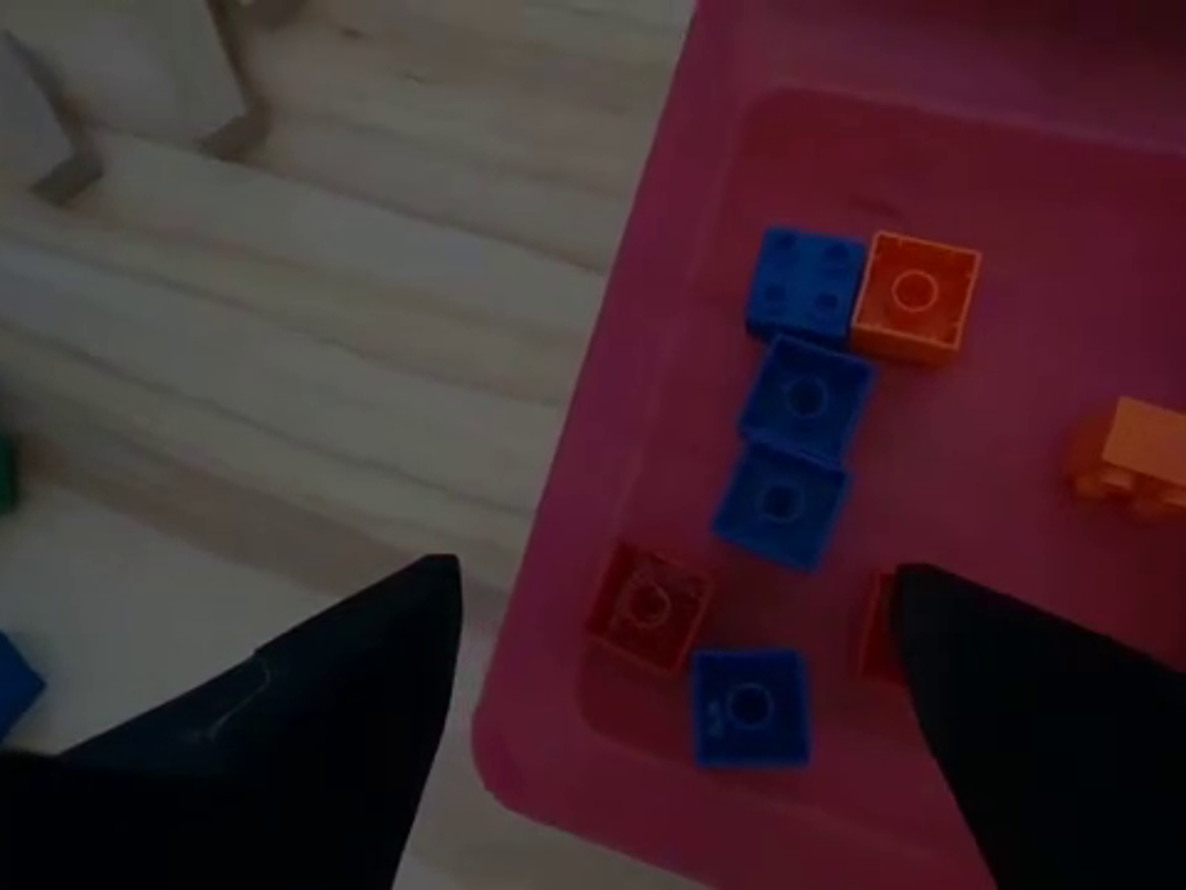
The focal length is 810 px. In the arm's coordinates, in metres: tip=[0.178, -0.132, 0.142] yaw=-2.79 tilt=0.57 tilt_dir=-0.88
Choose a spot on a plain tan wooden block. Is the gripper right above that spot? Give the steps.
Plain tan wooden block: at (35, 139)
Spot straight below the gripper: (744, 589)
Error right in the image ≈ -0.281 m
Error up in the image ≈ 0.180 m
Image right, in the arm's axes = (cos(yaw), sin(yaw)) = (cos(-2.79), sin(-2.79)) = (-0.939, -0.344)
Image up, in the arm's axes = (-sin(yaw), cos(yaw)) = (0.344, -0.939)
Move = error right × image right + error up × image up = -0.281 × (-0.939, -0.344) + 0.180 × (0.344, -0.939) = (0.326, -0.072) m
New position = tip + move = (0.178, -0.132) + (0.326, -0.072) = (0.504, -0.204) m
Distance to move = √(0.326² + (-0.072)²) = 0.334 m
Lined up (within 0.02 m)? 0.334 ≥ 0.02, so no
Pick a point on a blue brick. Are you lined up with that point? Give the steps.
Blue brick: at (747, 683)
Spot straight below the gripper: (744, 589)
Error right in the image ≈ 0.001 m
Error up in the image ≈ -0.027 m
Image right, in the arm's axes = (cos(yaw), sin(yaw)) = (cos(-2.79), sin(-2.79)) = (-0.939, -0.344)
Image up, in the arm's axes = (-sin(yaw), cos(yaw)) = (0.344, -0.939)
Move = error right × image right + error up × image up = 0.001 × (-0.939, -0.344) + (-0.027) × (0.344, -0.939) = (-0.010, 0.025) m
New position = tip + move = (0.178, -0.132) + (-0.010, 0.025) = (0.168, -0.107) m
Distance to move = √((-0.010)² + 0.025²) = 0.027 m
Lined up (within 0.02 m)? 0.027 ≥ 0.02, so no
